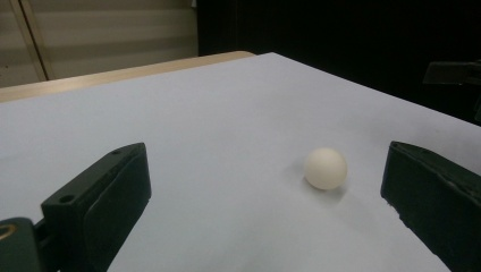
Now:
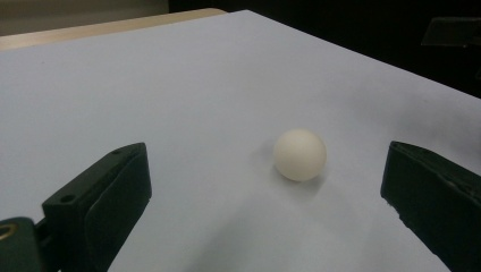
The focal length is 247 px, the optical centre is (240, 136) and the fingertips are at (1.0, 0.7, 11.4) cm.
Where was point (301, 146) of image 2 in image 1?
[326, 160]
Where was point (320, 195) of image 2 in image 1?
[342, 203]
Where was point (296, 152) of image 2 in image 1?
[322, 164]
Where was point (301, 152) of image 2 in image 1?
[326, 165]
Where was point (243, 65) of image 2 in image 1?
[272, 99]
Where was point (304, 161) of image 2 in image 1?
[329, 172]
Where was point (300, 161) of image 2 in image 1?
[326, 172]
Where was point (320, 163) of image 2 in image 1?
[342, 175]
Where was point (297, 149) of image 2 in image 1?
[323, 162]
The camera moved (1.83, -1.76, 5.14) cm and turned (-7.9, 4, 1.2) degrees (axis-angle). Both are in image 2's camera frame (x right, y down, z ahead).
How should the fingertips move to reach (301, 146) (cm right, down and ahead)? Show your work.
Same point in image 1: (326, 160)
Lens distortion: small
With the camera's turn undone = (326, 160) rotated by (7.9, -4, -1.2) degrees = (307, 124)
Parallax in y = 124 - 146 = -22 px
Pixels from centre = 124 - 136 = -12 px
Depth = (focal length * move down - pixels from centre * move ahead) / parallax = (247 * (-1.76) - (-12) * 5.14) / (-22) = (-434.72 - (-61.68)) / (-22) = -373.04 / (-22) = 17.0 cm
Right of the camera = (x - centre x) * depth / focal length = (301 - 240) * 17.0 / 247 = 4.2 cm
Down from the camera = (y - centre y) * depth / focal length = (146 - 136) * 17.0 / 247 = 0.7 cm
From the fingertips = (right, down, depth) - fingertips = (4.2, 0.7, 17.0) - (1.0, 0.7, 11.4) = (3.2, 0.0, 5.6) cm
Is that point where the fingertips would close? no
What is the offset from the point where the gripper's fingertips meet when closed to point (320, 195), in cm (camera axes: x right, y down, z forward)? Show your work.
Same point in image 1: (342, 203)
Lens distortion: small
With the camera's turn undone = (342, 203) rotated by (7.9, -4, -1.2) degrees = (321, 164)
Parallax in y = 164 - 195 = -31 px
Pixels from centre = 164 - 136 = 28 px
Depth = (focal length * move down - pixels from centre * move ahead) / parallax = (247 * (-1.76) - 28 * 5.14) / (-31) = (-434.72 - 143.92) / (-31) = -578.64 / (-31) = 18.7 cm
Right of the camera = (x - centre x) * depth / focal length = (320 - 240) * 18.7 / 247 = 6.1 cm
Down from the camera = (y - centre y) * depth / focal length = (195 - 136) * 18.7 / 247 = 4.5 cm
From the fingertips = (right, down, depth) - fingertips = (6.1, 4.5, 18.7) - (1.0, 0.7, 11.4) = (5.1, 3.8, 7.3) cm
Is that point where the fingertips would close? no
